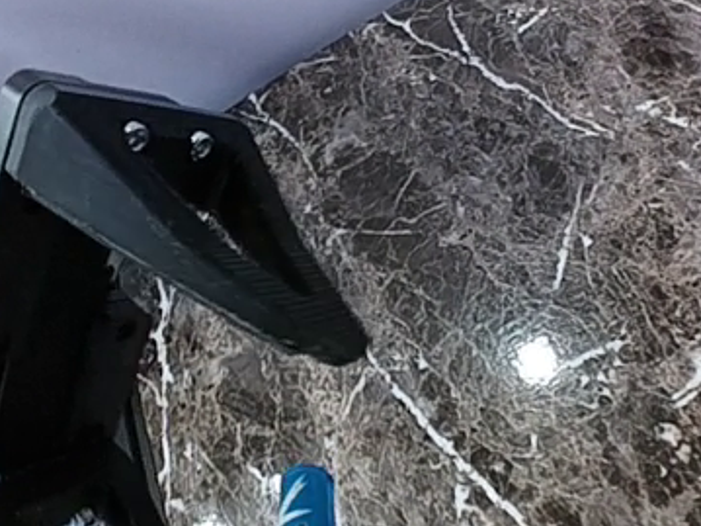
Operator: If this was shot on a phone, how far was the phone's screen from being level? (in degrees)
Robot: 39
